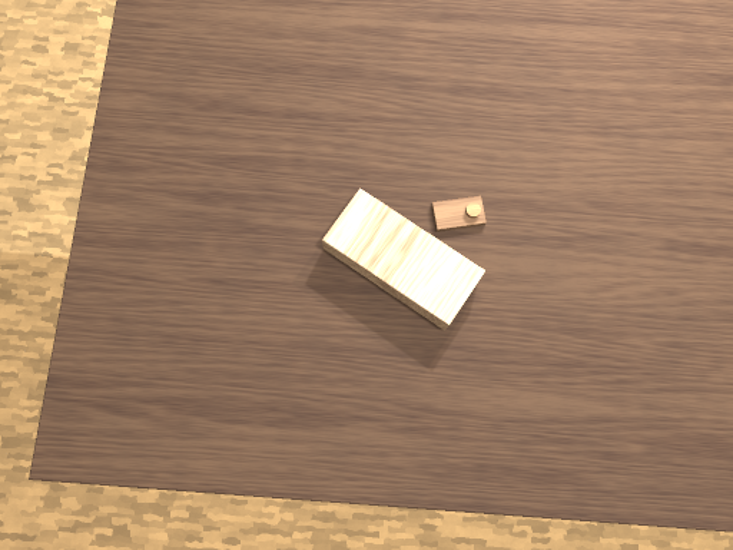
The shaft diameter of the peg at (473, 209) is 0.8 inches.
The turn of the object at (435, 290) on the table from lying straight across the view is 35 deg.
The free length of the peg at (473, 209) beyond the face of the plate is 0.3 inches.
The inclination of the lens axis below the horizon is 77 deg.
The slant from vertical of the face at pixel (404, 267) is 90 deg.
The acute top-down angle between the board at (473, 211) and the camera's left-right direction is 9 deg.
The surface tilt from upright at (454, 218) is 89 deg.
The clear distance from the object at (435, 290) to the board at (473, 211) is 0.8 inches.
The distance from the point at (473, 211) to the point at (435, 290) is 5.1 inches.
